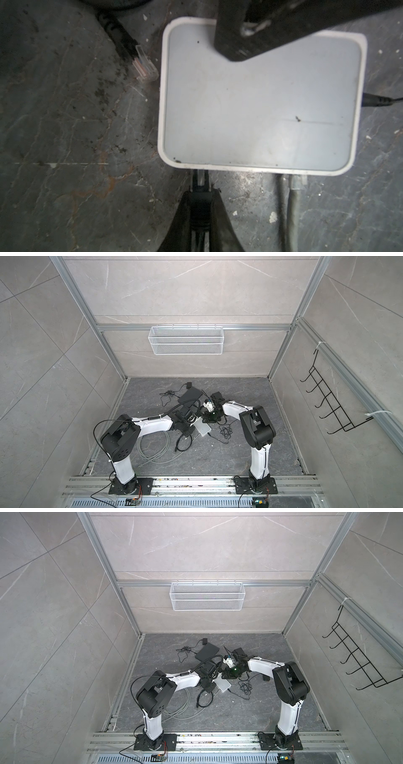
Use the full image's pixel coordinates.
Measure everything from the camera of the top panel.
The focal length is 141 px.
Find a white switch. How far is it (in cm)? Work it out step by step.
Position in the image: (261, 109)
Edges: (160, 90), (361, 109)
Span in pixels = sqrt((361 - 160)^2 + (109 - 90)^2) = 202 px
Actual span ≈ 11.4 cm
Distance from the camera = focal length * actual span / span in pixels = 141 * 11.4 / 202 = 8.0 cm
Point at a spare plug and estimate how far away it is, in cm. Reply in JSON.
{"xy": [144, 65], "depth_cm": 8.1}
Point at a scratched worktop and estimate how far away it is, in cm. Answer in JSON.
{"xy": [65, 152], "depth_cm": 9.3}
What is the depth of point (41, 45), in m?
0.088
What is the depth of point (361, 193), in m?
0.100
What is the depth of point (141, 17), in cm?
8.8
